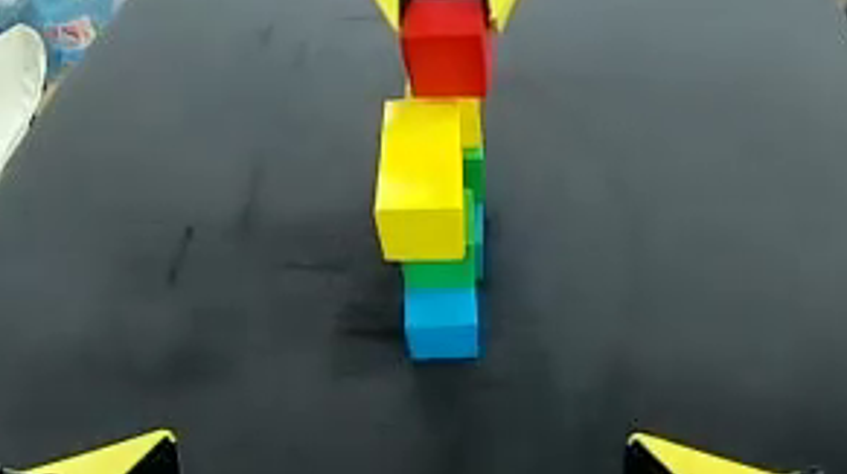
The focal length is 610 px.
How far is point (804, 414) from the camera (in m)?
0.226
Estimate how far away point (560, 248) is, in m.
0.303
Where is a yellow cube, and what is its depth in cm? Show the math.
Location: (417, 170)
Opposite edges: (379, 180), (461, 180)
Span in pixels = 461 − 379 = 82 px
Actual span ≈ 3.0 cm
Depth = focal length × actual span ÷ span in pixels = 610 × 3.0 ÷ 82 = 22.3 cm
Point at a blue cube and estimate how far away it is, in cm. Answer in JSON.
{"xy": [438, 315], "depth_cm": 25.1}
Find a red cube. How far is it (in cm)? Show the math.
Location: (443, 24)
Opposite edges: (403, 46), (490, 46)
Span in pixels = 490 − 403 = 87 px
Actual span ≈ 3.2 cm
Depth = focal length × actual span ÷ span in pixels = 610 × 3.2 ÷ 87 = 22.4 cm
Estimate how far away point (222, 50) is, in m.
0.454
